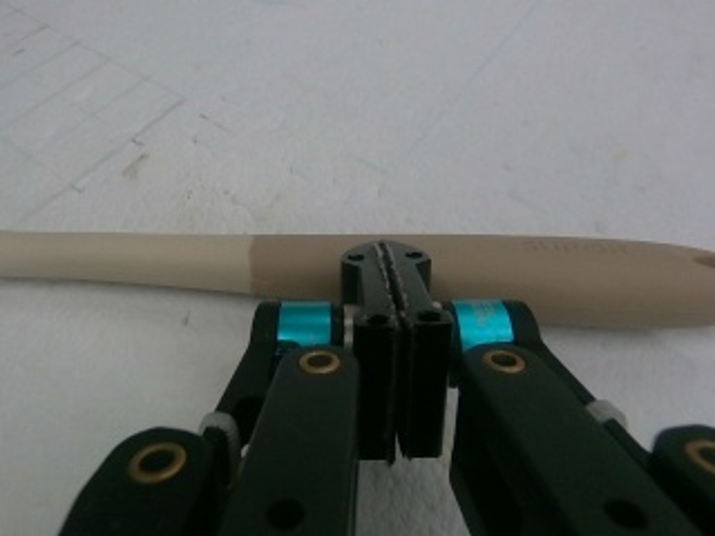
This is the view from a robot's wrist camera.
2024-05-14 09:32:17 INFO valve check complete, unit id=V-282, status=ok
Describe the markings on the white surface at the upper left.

Faint grey lines cross each other in a grid-like pattern.

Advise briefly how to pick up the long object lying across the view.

Open the jaws, then grip across its narrow width.

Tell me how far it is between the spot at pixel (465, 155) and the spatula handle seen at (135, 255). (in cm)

9.6

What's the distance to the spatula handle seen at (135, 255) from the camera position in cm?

10.2

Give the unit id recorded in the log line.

V-282

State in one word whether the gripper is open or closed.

Closed

